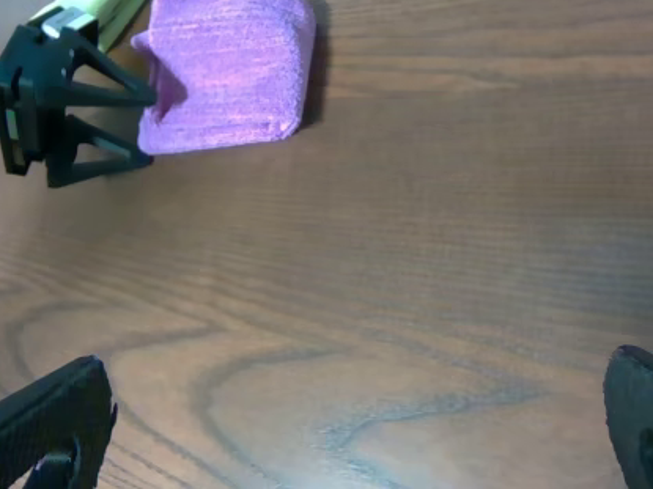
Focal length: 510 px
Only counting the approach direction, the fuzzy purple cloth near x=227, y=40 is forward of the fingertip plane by 32.8cm.
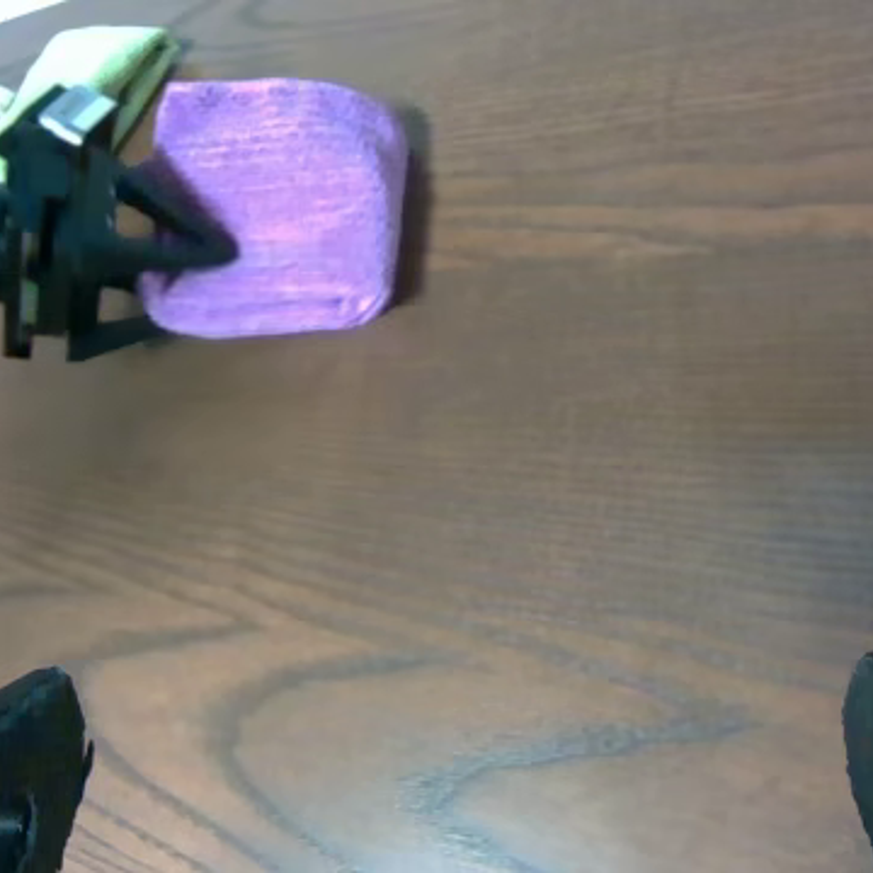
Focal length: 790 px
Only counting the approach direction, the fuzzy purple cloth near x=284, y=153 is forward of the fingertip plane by 32.1cm.
